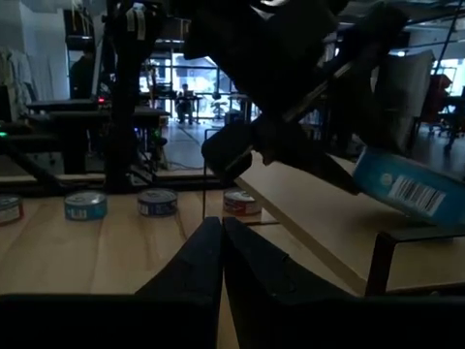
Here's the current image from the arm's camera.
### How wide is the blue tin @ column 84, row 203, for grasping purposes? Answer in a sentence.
Edge to edge, the blue tin @ column 84, row 203 spans 3.0 inches.

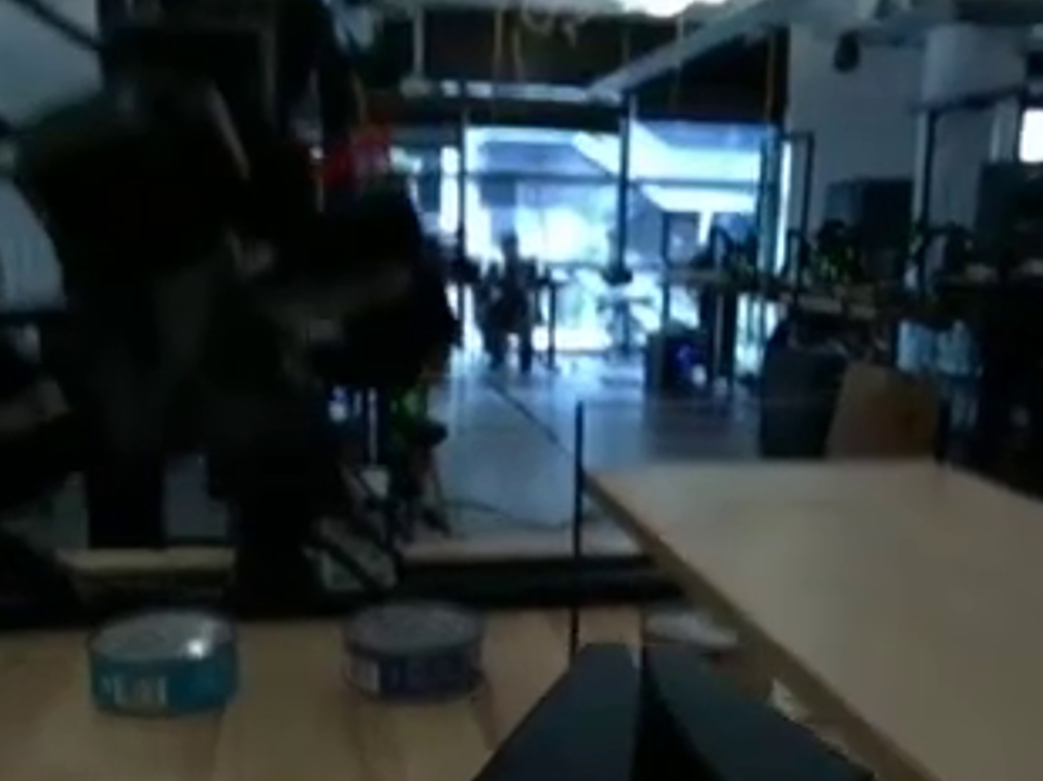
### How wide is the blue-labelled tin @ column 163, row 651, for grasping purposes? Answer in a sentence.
Edge to edge, the blue-labelled tin @ column 163, row 651 spans 3.0 inches.

